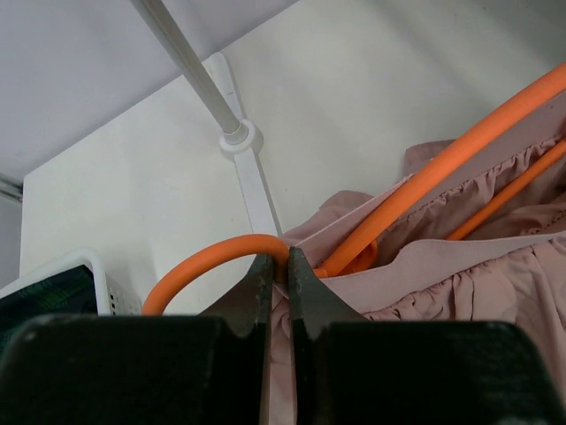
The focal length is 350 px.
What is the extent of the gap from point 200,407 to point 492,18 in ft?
1.824

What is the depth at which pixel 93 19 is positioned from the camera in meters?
0.505

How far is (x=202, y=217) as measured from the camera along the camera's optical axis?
472 millimetres

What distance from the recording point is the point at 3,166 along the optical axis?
25.48 inches

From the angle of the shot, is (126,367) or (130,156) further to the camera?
(130,156)

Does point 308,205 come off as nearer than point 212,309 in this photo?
No

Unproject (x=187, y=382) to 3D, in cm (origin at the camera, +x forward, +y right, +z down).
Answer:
(3.0, -0.9, 1.5)

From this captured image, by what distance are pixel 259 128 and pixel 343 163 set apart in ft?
0.475

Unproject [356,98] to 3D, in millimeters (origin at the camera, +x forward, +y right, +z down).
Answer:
(458, 96, -153)

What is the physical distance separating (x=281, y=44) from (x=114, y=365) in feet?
1.942

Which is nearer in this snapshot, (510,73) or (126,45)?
(510,73)

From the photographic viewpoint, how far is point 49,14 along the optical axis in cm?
48.2

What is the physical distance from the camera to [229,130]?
0.454 meters

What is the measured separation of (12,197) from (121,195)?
305 millimetres

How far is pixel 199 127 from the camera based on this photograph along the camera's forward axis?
1.788 ft

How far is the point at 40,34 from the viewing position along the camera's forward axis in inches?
19.58

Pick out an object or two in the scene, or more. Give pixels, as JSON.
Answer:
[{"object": "waistband", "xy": [460, 256]}, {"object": "orange hanger", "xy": [204, 258]}]

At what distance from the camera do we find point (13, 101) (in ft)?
1.835
